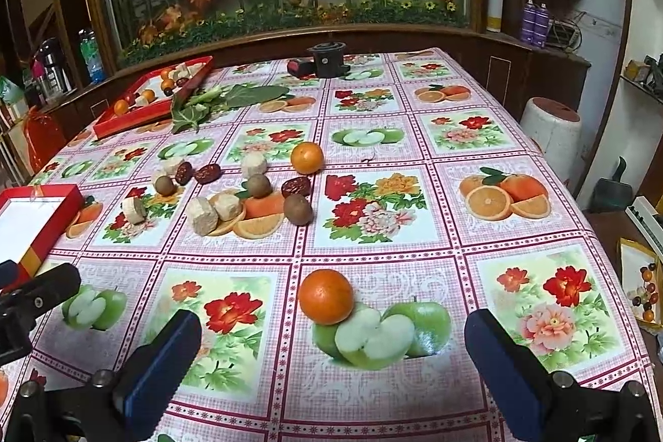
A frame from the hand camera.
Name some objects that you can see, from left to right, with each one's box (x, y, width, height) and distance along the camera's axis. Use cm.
- red tray: [94, 56, 119, 83], 45.1 cm
- beige food chunk: [121, 197, 26, 28], 25.9 cm
- brown round nut: [154, 175, 22, 22], 29.3 cm
- brown round nut: [174, 162, 19, 24], 31.0 cm
- beige food chunk: [185, 197, 34, 39], 24.6 cm
- brown round nut: [194, 163, 28, 22], 30.6 cm
- beige food chunk: [212, 193, 30, 29], 26.2 cm
- orange tangerine: [233, 213, 51, 26], 25.9 cm
- beige food chunk: [241, 153, 27, 26], 30.2 cm
- brown round nut: [245, 174, 28, 24], 27.8 cm
- brown round nut: [281, 176, 30, 22], 27.5 cm
- brown round nut: [283, 193, 30, 33], 24.6 cm
- orange tangerine: [290, 142, 34, 33], 29.3 cm
- orange tangerine: [298, 269, 56, 57], 17.5 cm
- orange tangerine: [459, 174, 27, 24], 27.0 cm
- orange tangerine: [466, 185, 46, 36], 24.7 cm
- orange tangerine: [511, 194, 40, 25], 23.0 cm
- purple bottle: [520, 0, 17, 44], 90.8 cm
- purple bottle: [532, 4, 18, 44], 92.2 cm

